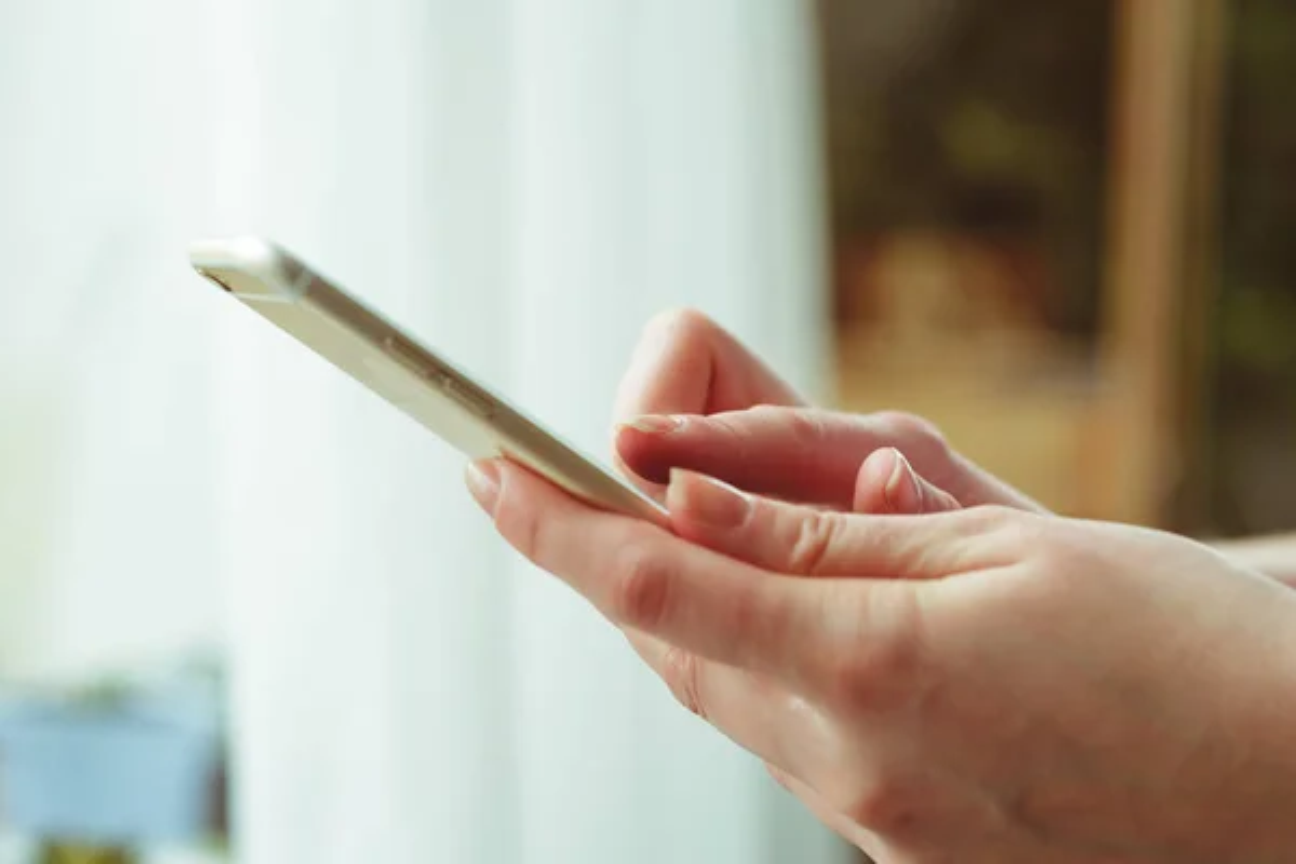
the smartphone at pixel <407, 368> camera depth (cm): 44.0
